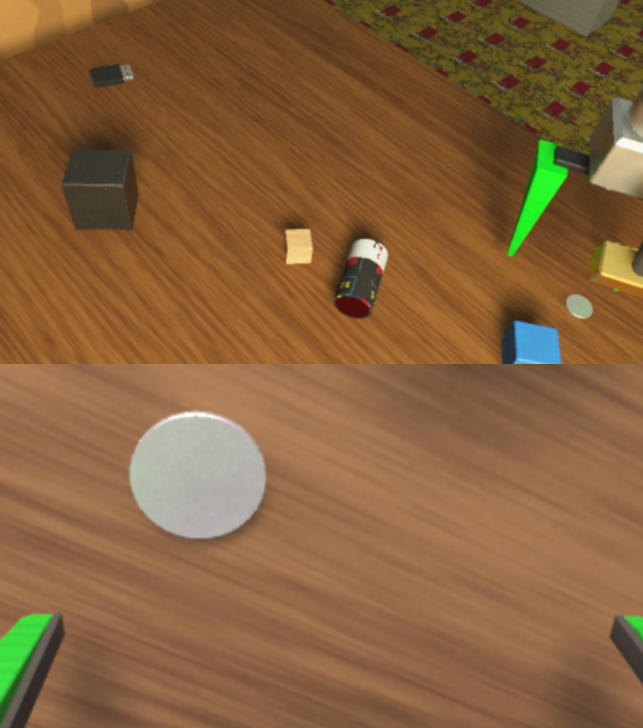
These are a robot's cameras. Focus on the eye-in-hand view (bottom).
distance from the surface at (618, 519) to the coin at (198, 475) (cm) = 7.6
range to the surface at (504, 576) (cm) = 13.3
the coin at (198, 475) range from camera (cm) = 11.5
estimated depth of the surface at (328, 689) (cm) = 14.3
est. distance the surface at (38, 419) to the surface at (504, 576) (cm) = 9.0
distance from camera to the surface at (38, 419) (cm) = 10.9
